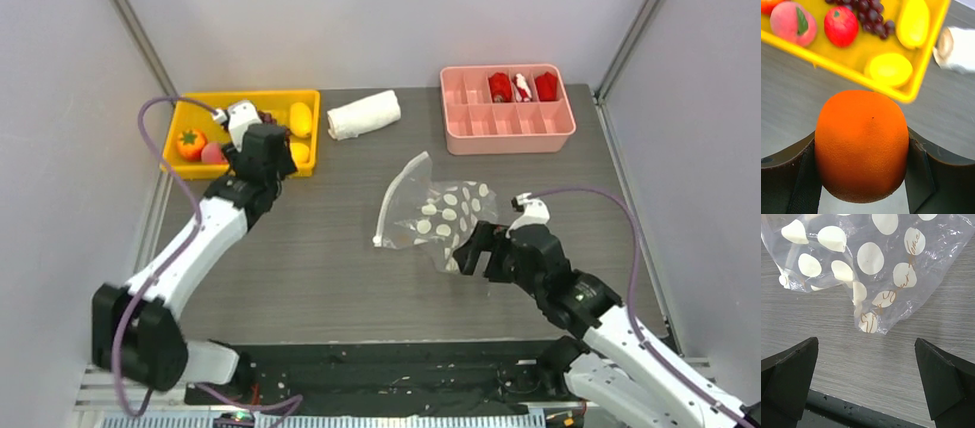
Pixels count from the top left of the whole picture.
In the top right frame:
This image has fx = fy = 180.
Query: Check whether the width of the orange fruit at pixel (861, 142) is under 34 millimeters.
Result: No.
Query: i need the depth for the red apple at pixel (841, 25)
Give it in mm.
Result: Around 303 millimeters.
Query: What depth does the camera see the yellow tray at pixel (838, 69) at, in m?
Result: Around 0.287 meters.
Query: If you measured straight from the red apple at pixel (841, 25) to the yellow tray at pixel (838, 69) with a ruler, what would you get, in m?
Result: Around 0.082 meters.
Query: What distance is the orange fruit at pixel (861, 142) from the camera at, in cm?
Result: Around 9.4 centimeters.
